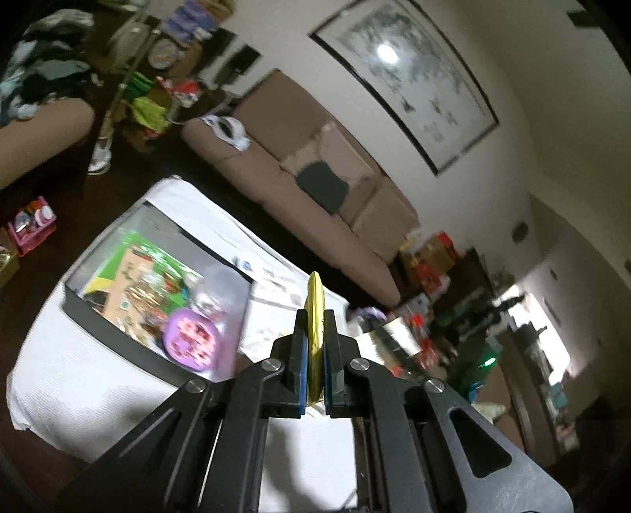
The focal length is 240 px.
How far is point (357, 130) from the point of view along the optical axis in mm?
1816

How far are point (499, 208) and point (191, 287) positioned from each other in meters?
3.069

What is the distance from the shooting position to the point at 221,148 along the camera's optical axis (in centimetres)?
113.6

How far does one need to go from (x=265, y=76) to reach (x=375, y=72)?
883 millimetres

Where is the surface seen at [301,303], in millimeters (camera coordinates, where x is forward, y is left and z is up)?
(819, 41, -165)

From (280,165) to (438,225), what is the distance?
5.753 ft

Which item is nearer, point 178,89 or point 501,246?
point 178,89

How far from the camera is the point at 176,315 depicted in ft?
1.486

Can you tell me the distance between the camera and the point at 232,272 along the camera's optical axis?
0.540 meters

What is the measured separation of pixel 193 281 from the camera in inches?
20.79

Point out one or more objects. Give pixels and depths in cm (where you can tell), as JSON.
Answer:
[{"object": "white-covered table", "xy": [78, 374]}, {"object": "yellow snack packet", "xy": [314, 315], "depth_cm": 10.2}, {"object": "black container", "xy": [102, 320]}, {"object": "foil packet", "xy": [315, 342], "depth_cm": 9.3}, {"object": "brown sofa", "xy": [279, 185], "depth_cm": 140.7}, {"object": "pink toy", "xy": [33, 224]}]

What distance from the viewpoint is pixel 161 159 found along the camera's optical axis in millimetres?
1193

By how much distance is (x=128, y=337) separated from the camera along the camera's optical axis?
269 mm

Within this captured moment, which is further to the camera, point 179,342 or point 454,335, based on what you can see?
point 454,335

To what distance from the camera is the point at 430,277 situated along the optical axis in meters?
2.349

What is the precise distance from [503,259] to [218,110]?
3663 millimetres

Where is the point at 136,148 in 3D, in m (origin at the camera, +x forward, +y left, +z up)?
(1.130, 1.121, 0.676)

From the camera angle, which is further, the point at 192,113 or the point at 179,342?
the point at 192,113
